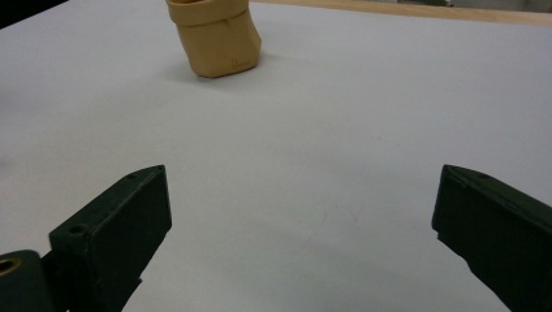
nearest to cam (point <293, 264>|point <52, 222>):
point <293, 264>
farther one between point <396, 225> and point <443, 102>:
point <443, 102>
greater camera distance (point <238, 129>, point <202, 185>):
point <238, 129>
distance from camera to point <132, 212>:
0.07 metres
